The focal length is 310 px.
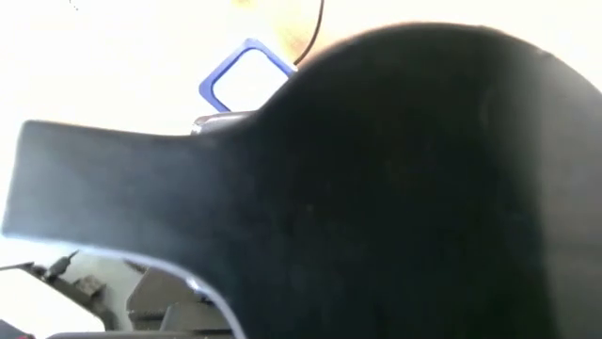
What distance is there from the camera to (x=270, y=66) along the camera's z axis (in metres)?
0.323

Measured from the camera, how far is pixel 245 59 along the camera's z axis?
12.48 inches

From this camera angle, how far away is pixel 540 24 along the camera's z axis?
0.360 metres

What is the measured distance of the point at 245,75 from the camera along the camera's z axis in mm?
318

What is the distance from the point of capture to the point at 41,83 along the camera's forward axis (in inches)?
11.29
